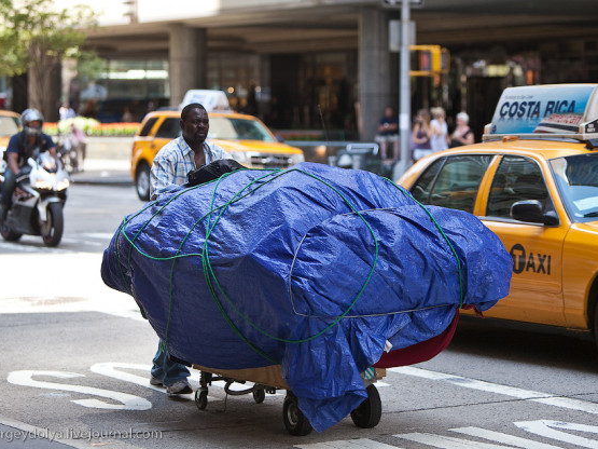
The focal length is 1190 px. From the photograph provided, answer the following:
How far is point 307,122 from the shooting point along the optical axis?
2125 inches

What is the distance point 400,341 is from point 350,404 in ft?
1.51

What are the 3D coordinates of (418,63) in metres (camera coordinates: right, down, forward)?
(2.28, -3.07, 22.58)

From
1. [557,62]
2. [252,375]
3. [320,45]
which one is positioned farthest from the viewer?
[320,45]

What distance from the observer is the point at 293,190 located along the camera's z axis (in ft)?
20.2

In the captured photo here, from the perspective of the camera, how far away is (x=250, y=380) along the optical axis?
6330 mm

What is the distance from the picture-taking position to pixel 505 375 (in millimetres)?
8161

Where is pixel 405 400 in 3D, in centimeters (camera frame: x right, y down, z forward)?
(66, 109, 732)

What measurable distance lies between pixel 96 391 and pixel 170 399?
0.54 m

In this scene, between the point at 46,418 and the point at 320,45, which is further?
the point at 320,45

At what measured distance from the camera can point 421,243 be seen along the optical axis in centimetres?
610

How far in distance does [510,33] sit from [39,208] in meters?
29.2

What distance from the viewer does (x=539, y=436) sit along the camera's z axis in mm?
6361

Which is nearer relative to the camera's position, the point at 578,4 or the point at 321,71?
the point at 578,4

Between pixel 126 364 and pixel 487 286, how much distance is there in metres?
3.24

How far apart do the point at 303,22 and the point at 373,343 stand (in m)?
35.5

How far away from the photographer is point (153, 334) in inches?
388

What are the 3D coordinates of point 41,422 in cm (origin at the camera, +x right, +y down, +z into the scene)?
(-144, 111, 666)

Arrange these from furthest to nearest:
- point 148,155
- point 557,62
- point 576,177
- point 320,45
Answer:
1. point 320,45
2. point 557,62
3. point 148,155
4. point 576,177

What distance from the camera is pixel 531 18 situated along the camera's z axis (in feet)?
122

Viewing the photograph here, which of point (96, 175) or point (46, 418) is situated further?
point (96, 175)

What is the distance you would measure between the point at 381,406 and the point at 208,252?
1622 mm

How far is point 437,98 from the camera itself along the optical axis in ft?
151
